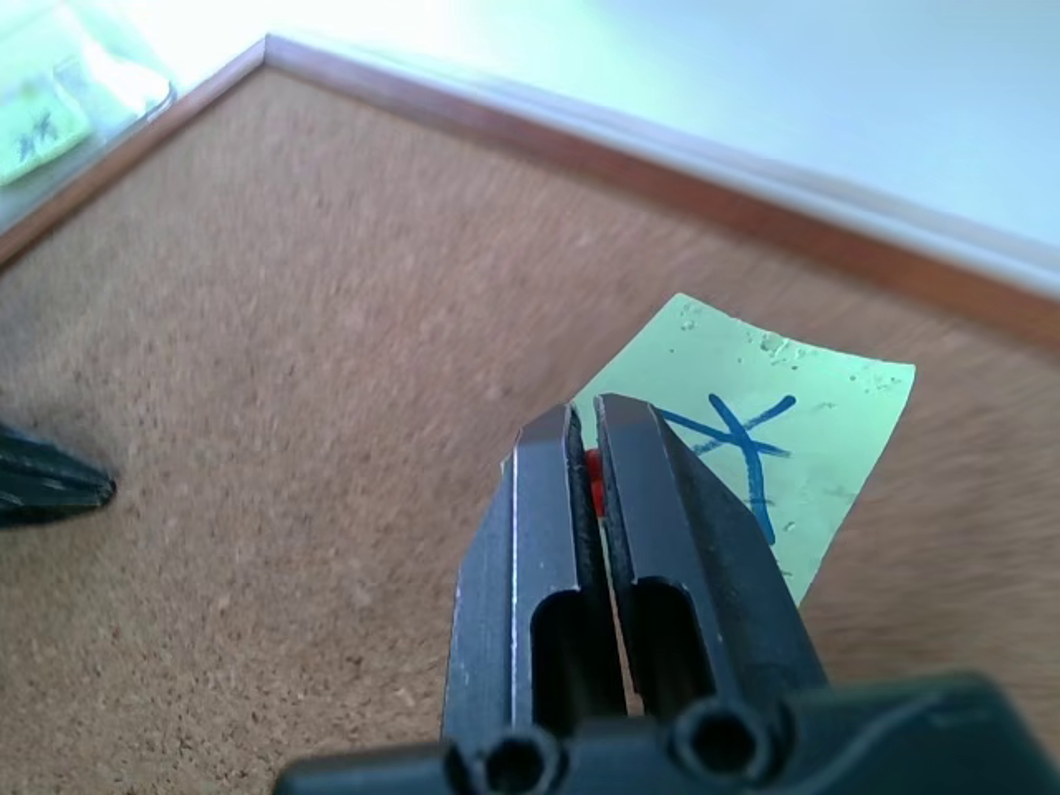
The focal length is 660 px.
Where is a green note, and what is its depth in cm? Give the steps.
Location: (789, 418)
Edges: (657, 313), (861, 488)
Apparent span = √((861 - 657)² + (488 - 313)²) = 269 px
Actual span ≈ 7.0 cm
Depth = focal length · actual span / apparent span = 660 · 7.0 / 269 = 17.2 cm
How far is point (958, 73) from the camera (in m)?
0.235
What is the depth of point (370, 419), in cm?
18.4
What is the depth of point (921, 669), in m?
0.133
